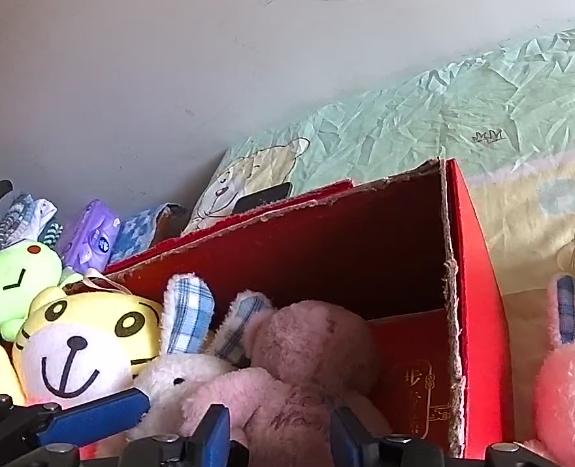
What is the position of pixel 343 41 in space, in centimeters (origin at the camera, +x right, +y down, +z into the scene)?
(7.0, -24.6, 58.5)

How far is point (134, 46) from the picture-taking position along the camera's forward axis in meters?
0.644

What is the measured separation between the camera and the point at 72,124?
30.20 inches

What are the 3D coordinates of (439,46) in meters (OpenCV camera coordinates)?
(0.187, -0.238, 0.557)

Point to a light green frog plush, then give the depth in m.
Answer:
(13, 285), 0.524 m

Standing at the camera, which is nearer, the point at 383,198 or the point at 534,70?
the point at 383,198

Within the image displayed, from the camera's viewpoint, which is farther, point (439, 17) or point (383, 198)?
point (439, 17)

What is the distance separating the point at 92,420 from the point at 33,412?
0.027m

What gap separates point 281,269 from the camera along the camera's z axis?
27.9 centimetres

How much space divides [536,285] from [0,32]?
0.808 meters

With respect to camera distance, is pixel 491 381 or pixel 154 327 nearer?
pixel 491 381

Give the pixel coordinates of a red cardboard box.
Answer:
(477, 291)

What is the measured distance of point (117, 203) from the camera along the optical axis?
0.884 meters

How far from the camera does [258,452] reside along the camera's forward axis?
0.184 meters

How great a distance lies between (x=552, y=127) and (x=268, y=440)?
362 mm

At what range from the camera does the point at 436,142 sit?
45.8 centimetres

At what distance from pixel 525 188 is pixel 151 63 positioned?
53.3cm

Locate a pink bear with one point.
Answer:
(307,370)

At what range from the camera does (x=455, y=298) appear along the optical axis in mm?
153

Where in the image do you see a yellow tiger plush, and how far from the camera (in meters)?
(85, 350), 0.259 meters

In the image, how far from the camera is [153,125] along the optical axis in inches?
29.20
